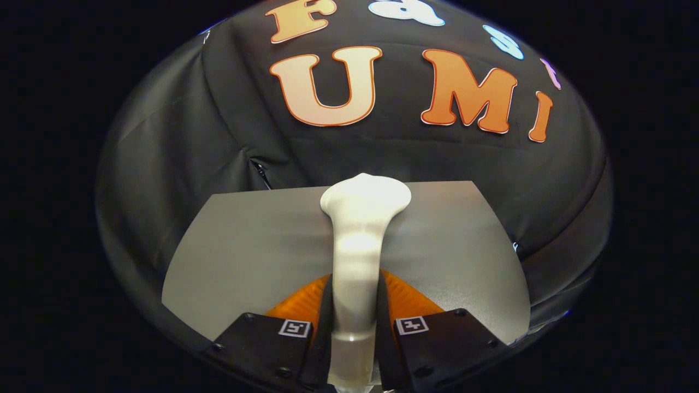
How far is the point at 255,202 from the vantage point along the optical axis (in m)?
0.24

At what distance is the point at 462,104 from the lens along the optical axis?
1.314ft

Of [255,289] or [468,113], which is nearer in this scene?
[255,289]

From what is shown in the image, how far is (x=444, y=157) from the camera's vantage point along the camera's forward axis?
1.907 feet

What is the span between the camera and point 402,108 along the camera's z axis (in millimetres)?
477

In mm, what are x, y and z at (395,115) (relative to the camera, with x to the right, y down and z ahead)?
(135, -327, 506)

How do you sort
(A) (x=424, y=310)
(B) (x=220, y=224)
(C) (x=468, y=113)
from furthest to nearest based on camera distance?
(C) (x=468, y=113), (B) (x=220, y=224), (A) (x=424, y=310)

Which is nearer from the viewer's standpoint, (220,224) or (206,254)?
(206,254)

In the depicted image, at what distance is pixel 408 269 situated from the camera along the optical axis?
0.16m

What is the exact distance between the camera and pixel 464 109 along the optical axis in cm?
41.2

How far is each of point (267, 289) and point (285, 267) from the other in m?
0.04

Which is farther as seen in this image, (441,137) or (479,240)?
(441,137)

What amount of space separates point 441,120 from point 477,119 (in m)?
0.14

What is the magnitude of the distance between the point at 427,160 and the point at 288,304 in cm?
66.3

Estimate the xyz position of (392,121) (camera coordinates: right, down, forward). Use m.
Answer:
(0.129, -0.310, 0.526)

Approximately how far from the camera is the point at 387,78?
1.316ft

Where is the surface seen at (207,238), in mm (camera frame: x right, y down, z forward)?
(-223, 61, 200)

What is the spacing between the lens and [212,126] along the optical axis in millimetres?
496

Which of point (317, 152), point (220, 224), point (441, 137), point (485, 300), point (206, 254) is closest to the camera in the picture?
point (485, 300)

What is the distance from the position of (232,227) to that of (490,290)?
33.0 cm

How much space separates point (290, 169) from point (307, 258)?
72.8 cm

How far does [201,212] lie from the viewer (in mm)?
242

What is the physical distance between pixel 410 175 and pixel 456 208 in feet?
1.66
